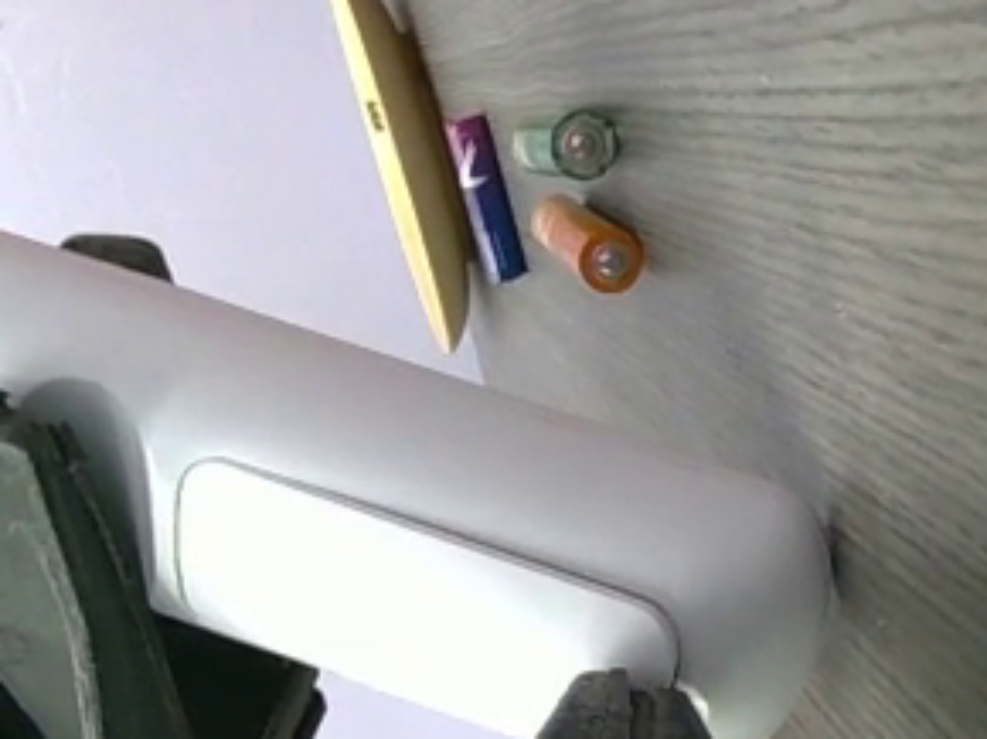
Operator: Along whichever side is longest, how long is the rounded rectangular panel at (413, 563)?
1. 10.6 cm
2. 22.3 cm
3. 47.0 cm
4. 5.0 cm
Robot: 4
